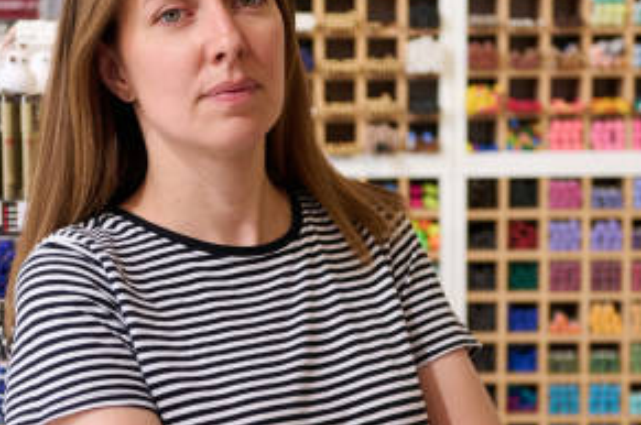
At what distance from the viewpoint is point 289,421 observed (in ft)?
4.73

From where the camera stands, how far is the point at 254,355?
4.82 ft

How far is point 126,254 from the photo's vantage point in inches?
59.8

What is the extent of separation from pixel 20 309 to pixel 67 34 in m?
0.37

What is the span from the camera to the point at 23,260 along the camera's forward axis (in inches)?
64.2

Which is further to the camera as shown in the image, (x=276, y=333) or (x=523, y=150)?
(x=523, y=150)

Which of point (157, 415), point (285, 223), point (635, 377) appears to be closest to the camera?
point (157, 415)

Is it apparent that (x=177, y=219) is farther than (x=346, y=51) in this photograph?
No

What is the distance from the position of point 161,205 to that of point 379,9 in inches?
123

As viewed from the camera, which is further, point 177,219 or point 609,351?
point 609,351

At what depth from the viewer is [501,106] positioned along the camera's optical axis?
4199 mm

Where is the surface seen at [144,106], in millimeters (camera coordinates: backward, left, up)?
(-1541, 221, 132)

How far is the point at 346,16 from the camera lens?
4.15 meters

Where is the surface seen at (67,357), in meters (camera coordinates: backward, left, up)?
(-1.38, 0.29, -0.16)

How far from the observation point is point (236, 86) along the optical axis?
148 centimetres

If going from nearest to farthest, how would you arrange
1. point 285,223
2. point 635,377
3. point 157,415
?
point 157,415 < point 285,223 < point 635,377

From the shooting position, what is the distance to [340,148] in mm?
4183

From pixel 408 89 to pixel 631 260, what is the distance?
3.16 feet

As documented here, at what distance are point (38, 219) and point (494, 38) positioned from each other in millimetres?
2903

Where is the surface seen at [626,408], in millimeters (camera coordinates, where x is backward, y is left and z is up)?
(-4202, -1047, -671)

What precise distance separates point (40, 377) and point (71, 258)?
0.16 metres

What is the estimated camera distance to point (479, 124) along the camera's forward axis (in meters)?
4.32

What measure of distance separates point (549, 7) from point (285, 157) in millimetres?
2650
